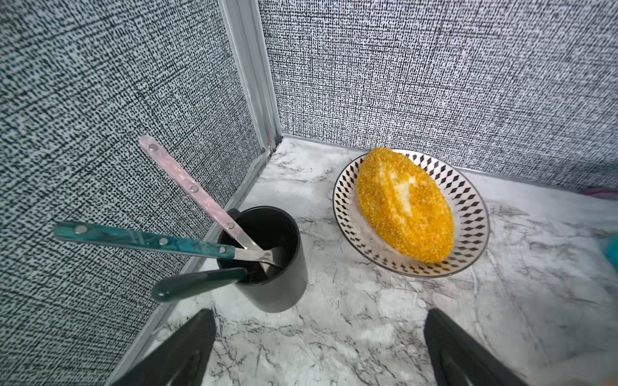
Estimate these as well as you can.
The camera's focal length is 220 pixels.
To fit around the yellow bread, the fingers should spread 3.6 inches.
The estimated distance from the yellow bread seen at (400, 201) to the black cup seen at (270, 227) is 6.0 inches.
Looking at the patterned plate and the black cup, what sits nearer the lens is the black cup.
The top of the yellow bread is 3.2 inches above the table.
